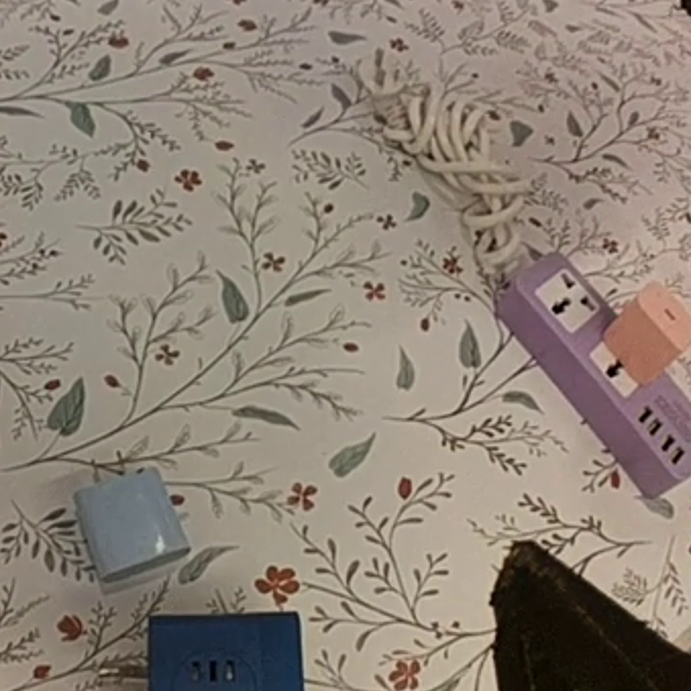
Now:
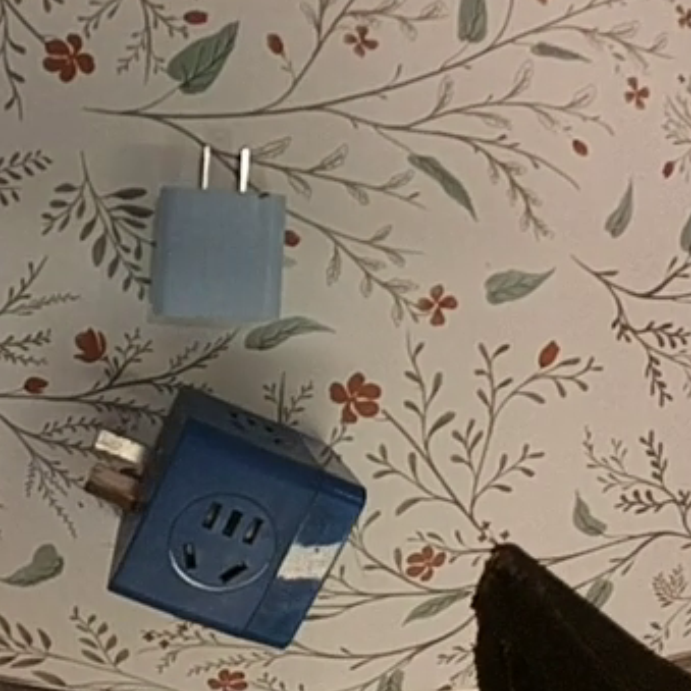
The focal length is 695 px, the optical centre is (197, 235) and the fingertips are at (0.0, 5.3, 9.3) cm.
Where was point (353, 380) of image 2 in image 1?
[269, 572]
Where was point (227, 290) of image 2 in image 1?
[145, 541]
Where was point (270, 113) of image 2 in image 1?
[127, 426]
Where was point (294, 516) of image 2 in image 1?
[253, 648]
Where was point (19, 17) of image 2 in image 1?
out of view
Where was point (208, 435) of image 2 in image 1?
[168, 622]
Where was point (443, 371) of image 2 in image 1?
[332, 536]
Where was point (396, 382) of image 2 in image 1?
[301, 559]
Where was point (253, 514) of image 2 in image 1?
[224, 659]
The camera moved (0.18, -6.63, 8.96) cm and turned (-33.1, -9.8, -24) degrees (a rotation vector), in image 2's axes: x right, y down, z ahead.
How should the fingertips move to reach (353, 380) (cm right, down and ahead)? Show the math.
Match in image 1: (269, 572)
Lens distortion: too large to triangulate
Depth by eye ~ 24.7 cm
Right of the camera ~ 5.7 cm
Down from the camera ~ 5.3 cm
From the fingertips = (right, down, depth) - fingertips = (5.7, 5.3, 24.7) - (0.0, 5.3, 9.3) = (5.7, 0.0, 15.4) cm
Between the fingers? no
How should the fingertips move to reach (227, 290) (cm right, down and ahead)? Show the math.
Match in image 1: (145, 541)
Lens distortion: too large to triangulate
Depth by eye ~ 22.1 cm
Right of the camera = (x - centre x) * depth / focal length = (227 - 197) * 22.1 / 695 = 1.0 cm
Down from the camera = (y - centre y) * depth / focal length = (290 - 235) * 22.1 / 695 = 1.7 cm
From the fingertips = (right, down, depth) - fingertips = (1.0, 1.7, 22.1) - (0.0, 5.3, 9.3) = (1.0, -3.6, 12.8) cm
Between the fingers? no
